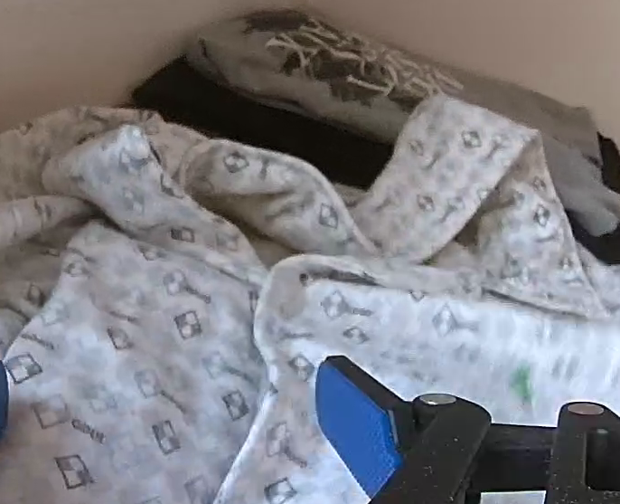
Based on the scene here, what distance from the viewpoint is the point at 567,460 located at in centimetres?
8.5

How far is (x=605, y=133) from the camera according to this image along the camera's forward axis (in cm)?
69.6

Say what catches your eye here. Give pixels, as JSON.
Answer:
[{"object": "patterned garment", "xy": [131, 310]}]

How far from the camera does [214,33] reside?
469 mm

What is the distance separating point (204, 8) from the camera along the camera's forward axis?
45.7 centimetres

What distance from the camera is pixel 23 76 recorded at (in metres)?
0.32

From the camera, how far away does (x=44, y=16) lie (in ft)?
1.03

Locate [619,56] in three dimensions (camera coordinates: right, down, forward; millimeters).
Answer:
(350, -202, 663)

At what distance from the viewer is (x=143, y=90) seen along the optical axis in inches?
16.82

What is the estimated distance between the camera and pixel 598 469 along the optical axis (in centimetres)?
9.3
